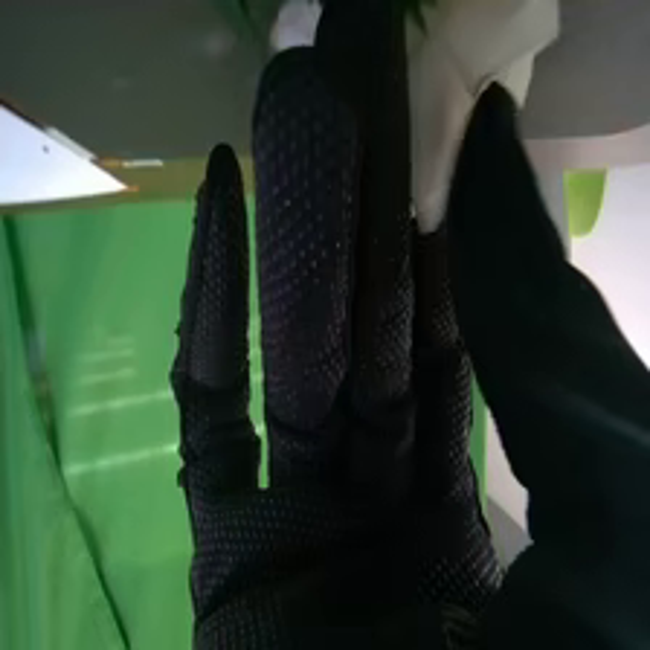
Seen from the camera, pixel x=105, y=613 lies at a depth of 116.2 centimeters.
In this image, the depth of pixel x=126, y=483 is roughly 115.3 centimeters.
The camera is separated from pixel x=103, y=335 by 110.1 centimeters.
